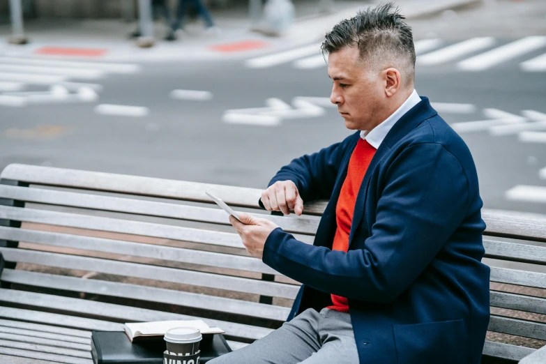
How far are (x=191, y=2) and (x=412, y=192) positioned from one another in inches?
684

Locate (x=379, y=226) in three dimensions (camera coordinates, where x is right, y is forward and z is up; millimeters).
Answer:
(365, 2496, -154)

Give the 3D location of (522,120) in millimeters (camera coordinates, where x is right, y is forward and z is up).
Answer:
(4093, 11961, 1012)

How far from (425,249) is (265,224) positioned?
0.61m

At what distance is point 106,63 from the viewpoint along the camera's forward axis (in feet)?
52.7

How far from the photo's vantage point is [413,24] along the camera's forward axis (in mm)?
22906

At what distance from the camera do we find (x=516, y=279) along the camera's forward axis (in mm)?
3119

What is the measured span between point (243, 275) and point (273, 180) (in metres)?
2.01

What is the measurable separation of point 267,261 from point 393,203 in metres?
0.53

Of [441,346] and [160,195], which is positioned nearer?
[441,346]

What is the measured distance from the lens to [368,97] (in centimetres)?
272

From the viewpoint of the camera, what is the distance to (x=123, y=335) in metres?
3.04

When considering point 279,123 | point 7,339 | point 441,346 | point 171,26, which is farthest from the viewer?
point 171,26

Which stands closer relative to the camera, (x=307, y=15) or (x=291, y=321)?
(x=291, y=321)

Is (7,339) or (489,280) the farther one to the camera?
(7,339)

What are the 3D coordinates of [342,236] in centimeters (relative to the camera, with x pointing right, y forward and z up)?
(28, 292, -22)

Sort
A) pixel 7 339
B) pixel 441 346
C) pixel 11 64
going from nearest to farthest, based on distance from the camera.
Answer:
pixel 441 346 → pixel 7 339 → pixel 11 64

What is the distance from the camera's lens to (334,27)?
2.72m

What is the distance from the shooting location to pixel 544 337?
309cm

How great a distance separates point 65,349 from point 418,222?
73.0 inches

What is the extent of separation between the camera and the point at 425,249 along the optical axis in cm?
245

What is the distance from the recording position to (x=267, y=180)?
8.45m

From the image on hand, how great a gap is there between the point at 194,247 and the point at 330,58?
11.8 ft
